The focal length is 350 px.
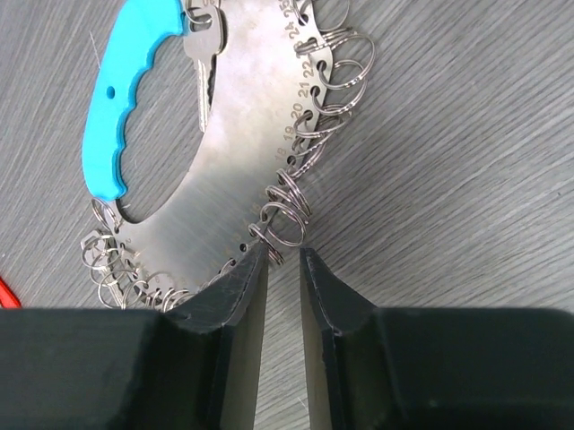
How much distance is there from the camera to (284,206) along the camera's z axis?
154 mm

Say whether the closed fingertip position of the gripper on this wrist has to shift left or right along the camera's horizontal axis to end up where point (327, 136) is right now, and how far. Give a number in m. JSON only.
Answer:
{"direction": "right", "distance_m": 0.019}

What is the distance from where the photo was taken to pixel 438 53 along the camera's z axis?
11.9 centimetres

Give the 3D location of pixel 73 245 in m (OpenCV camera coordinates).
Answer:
(-0.138, 0.019, 0.223)

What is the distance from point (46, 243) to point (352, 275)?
0.210 metres

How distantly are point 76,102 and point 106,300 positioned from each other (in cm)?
12.0

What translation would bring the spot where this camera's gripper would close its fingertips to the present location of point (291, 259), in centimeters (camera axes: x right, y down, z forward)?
(0.4, 0.2, 0.9)

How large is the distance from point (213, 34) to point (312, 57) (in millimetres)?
48

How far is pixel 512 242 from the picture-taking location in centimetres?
12.0

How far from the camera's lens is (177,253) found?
0.609 feet

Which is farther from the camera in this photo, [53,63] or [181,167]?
[53,63]

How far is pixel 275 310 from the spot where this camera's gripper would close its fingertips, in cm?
3.2

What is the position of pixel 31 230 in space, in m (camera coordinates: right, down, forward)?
(-0.177, 0.011, 0.240)

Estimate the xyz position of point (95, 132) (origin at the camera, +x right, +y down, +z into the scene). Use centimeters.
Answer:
(-10.5, -4.5, 19.0)

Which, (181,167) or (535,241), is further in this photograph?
(181,167)

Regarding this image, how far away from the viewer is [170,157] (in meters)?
0.176

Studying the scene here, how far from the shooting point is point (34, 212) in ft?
0.770

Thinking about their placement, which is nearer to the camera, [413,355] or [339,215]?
[413,355]

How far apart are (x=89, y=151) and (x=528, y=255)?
0.214 m

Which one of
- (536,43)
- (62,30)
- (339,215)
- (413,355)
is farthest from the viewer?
(62,30)

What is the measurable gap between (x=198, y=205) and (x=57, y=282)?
5.49 inches

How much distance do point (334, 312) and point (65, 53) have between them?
0.692 ft

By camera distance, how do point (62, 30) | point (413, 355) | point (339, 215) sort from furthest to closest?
1. point (62, 30)
2. point (339, 215)
3. point (413, 355)

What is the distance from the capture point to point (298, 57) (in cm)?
13.9

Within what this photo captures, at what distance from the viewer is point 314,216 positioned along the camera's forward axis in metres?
0.149

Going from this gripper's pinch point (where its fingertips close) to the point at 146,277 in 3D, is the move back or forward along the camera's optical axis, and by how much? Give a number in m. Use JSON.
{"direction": "forward", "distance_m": 0.049}

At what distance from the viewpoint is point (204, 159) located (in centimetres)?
16.8
